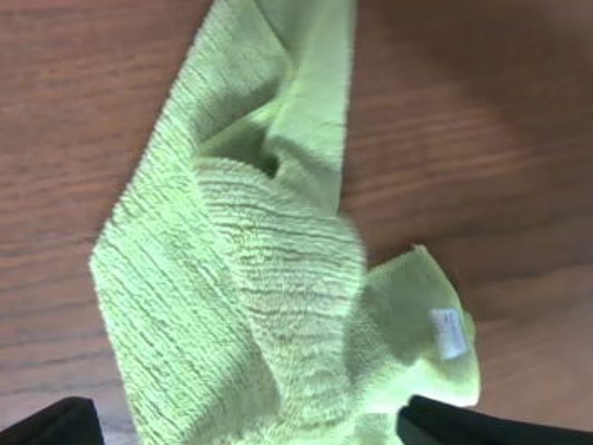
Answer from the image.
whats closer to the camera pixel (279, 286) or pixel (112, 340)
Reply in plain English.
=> Pixel (279, 286), by the look of it.
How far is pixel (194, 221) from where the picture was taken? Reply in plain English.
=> About 24.6 centimeters.
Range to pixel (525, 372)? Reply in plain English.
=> 27.4 centimeters from the camera.
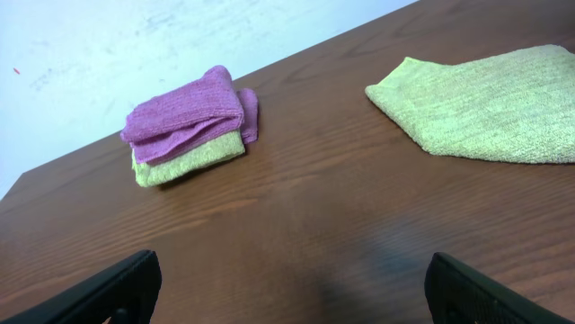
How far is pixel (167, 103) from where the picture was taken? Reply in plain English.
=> About 37.8 centimeters.
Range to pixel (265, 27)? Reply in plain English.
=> 56.5 centimeters from the camera.
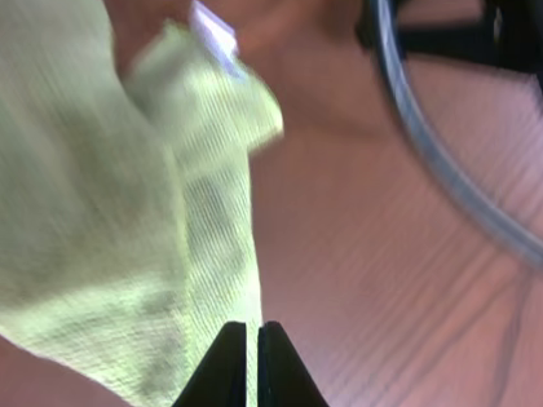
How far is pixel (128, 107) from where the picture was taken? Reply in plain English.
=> About 18.9 centimeters.
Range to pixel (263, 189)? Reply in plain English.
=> 20.5 centimeters from the camera.
